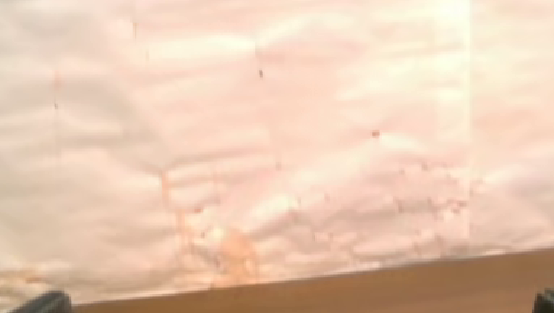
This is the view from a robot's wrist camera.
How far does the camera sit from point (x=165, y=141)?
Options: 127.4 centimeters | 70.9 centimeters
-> 70.9 centimeters
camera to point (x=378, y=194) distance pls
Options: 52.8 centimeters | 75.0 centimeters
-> 75.0 centimeters
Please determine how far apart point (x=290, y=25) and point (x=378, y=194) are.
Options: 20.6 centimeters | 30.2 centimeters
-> 30.2 centimeters
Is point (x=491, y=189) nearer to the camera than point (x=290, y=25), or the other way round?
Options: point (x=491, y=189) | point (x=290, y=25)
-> point (x=290, y=25)
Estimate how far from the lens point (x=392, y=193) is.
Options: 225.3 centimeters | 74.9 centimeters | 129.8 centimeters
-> 74.9 centimeters
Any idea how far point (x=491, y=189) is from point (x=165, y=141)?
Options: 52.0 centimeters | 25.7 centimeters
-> 52.0 centimeters
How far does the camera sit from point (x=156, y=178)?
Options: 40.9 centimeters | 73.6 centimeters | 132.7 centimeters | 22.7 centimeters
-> 73.6 centimeters
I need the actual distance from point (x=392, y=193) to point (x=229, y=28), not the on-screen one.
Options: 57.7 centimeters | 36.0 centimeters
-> 36.0 centimeters
